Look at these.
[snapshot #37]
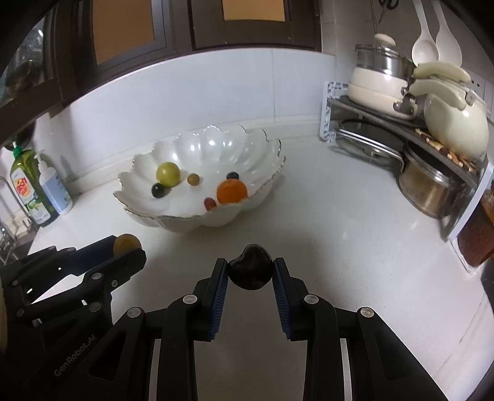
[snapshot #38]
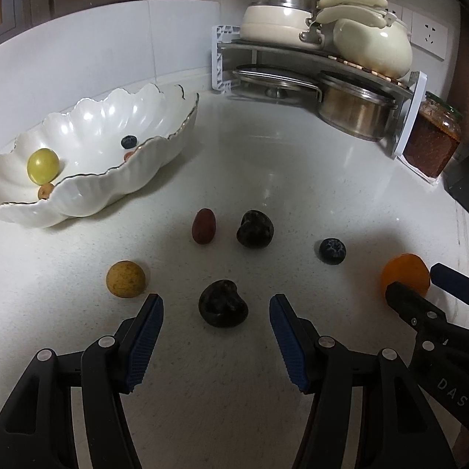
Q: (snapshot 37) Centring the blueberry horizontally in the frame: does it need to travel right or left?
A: Right
